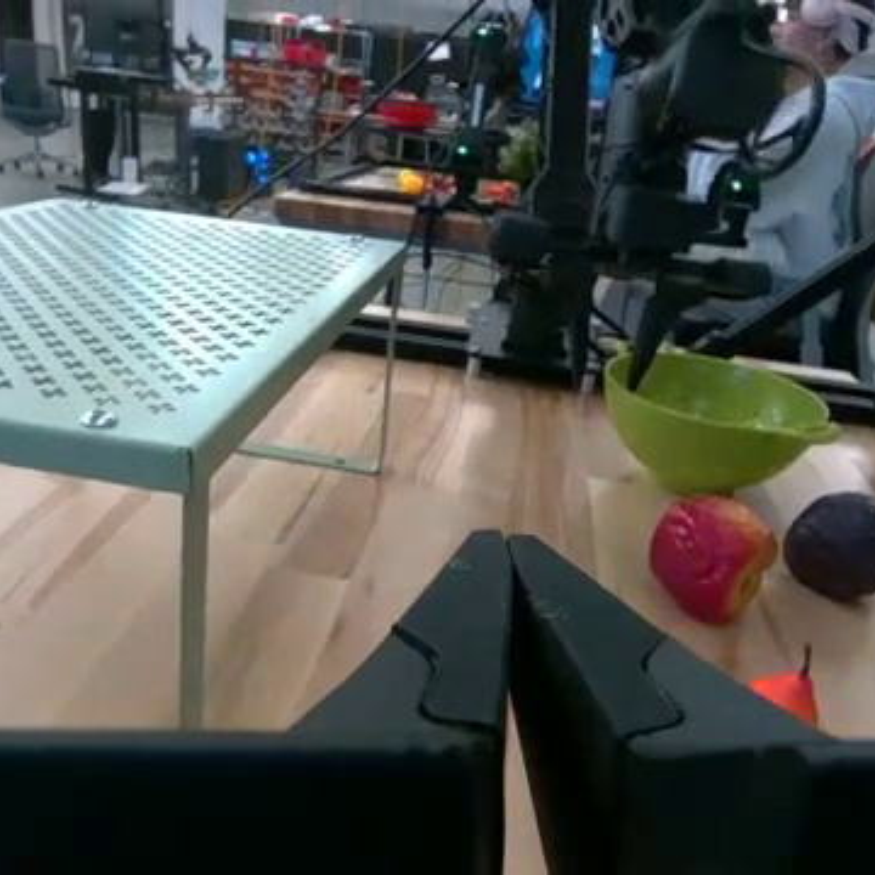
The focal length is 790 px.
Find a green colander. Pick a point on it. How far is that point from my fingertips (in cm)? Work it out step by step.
Where the fingertips would meet: at (502, 581), depth ≈ 11.0 cm
Green colander: at (701, 450), depth ≈ 49.5 cm
Ahead = object depth - fingertip depth = 49.5 - 11.0 = 38.5 cm
Right of the fingertips ≈ 16.1 cm
Down from the fingertips ≈ -1.5 cm
Distance = √(ahead² + right² + down²) = √(38.5² + 16.1² + (-1.5)²) = 41.8 cm
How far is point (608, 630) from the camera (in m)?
0.075
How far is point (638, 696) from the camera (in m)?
0.063
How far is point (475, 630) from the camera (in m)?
0.075
